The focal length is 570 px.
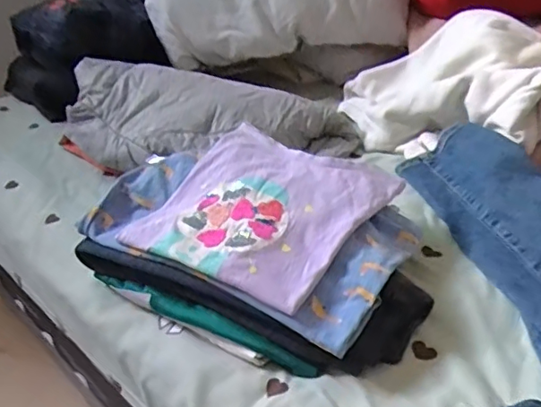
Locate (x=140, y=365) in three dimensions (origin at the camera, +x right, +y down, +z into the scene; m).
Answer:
(-0.139, 0.172, 0.597)

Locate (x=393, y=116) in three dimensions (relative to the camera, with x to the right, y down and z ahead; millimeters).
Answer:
(202, -142, 936)

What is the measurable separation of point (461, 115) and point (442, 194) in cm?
18.3

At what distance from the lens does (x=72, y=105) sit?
105.2 centimetres

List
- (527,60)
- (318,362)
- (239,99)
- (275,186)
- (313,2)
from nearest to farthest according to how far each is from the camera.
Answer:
1. (318,362)
2. (275,186)
3. (527,60)
4. (239,99)
5. (313,2)

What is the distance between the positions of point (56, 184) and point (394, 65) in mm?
664

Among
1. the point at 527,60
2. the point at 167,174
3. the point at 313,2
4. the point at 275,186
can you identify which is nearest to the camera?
the point at 275,186

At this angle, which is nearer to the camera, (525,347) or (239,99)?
(525,347)

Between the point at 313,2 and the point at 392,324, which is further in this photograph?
the point at 313,2

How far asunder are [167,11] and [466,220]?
2.872 feet

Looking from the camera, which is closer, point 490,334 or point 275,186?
point 490,334

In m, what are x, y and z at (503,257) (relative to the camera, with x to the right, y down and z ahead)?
(0.264, 0.062, 0.644)

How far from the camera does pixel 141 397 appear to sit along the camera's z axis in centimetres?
60.6

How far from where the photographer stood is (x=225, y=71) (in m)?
1.390

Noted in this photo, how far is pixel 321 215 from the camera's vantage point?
62.7 cm

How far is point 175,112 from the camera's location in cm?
97.8

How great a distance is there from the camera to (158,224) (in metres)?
0.642

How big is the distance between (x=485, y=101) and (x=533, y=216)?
0.241m

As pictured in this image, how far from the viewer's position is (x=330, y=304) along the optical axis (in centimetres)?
54.0

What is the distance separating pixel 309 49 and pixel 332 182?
631mm

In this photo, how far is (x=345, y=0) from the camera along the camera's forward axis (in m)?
1.201

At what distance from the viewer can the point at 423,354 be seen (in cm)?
55.0

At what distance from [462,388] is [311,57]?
2.952 feet
